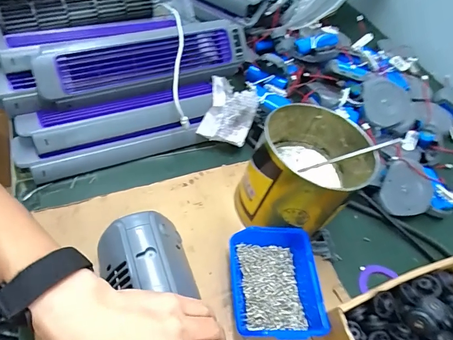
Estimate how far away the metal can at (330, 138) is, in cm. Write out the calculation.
Opposite edges: (322, 106), (270, 226)
Physical size ≈ 15.7 cm
Size in pixels = sqrt((322 - 270)^2 + (226 - 106)^2) = 131 px
Focal length ≈ 330 px
Distance from the camera = focal length * physical size / size in pixels = 330 * 15.7 / 131 = 39.5 cm
